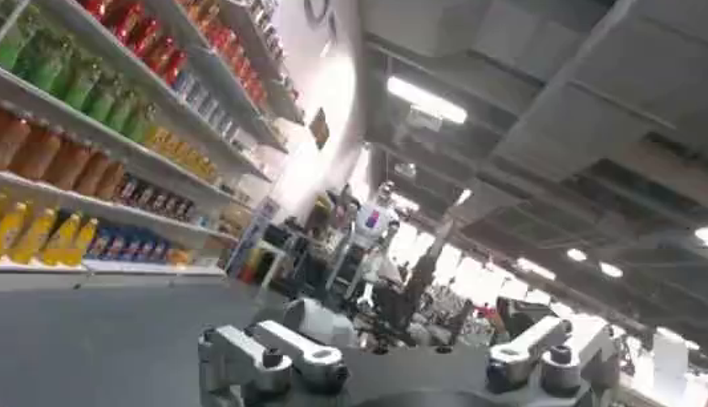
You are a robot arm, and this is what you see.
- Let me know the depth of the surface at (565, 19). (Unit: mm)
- 3603 millimetres.
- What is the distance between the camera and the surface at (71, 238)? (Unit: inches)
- 85.1 inches.
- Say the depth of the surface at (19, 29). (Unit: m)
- 1.413 metres.
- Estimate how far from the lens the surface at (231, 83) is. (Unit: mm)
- 2814 millimetres.
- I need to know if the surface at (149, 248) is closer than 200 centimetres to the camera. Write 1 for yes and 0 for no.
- 0
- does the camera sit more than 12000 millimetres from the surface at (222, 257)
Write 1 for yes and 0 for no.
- 0
